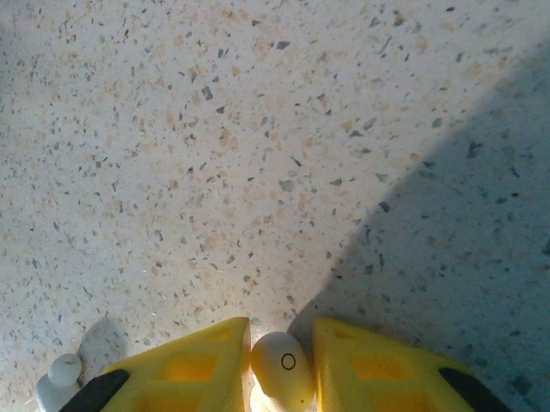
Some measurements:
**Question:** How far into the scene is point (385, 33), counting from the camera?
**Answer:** 8.1 centimeters.

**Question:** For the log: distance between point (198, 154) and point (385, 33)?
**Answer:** 6.4 centimeters.

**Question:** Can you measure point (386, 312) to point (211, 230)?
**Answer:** 5.8 centimeters.

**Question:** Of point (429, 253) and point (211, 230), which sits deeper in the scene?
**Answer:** Point (211, 230).

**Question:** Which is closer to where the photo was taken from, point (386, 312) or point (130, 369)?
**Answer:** Point (130, 369).

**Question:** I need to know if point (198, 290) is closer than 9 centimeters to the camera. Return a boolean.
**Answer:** False

